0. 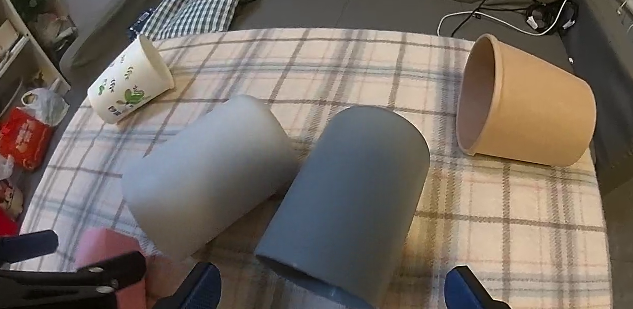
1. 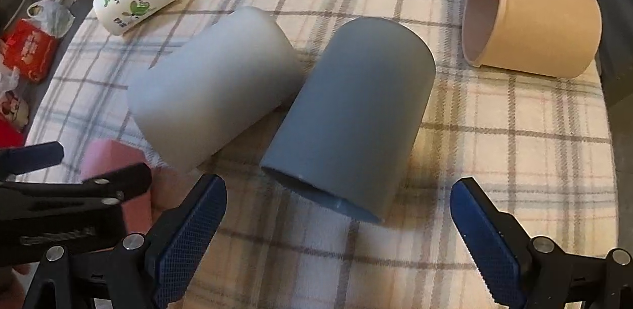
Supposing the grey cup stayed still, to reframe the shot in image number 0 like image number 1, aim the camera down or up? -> Down
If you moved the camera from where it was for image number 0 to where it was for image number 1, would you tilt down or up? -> Down
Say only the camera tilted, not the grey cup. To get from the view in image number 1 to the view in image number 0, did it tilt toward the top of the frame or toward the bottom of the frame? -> Toward the top of the frame
